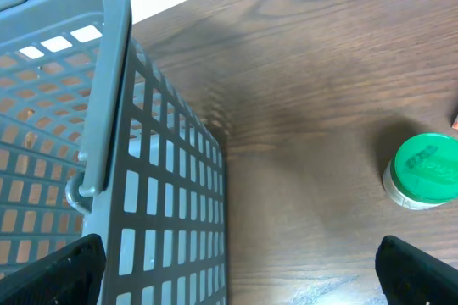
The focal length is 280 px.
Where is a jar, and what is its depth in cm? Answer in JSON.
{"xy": [430, 169], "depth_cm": 25.1}
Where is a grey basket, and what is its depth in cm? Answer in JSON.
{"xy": [44, 152], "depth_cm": 37.6}
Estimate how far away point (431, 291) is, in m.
0.068
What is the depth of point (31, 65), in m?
0.267
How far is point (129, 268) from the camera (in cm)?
16.5
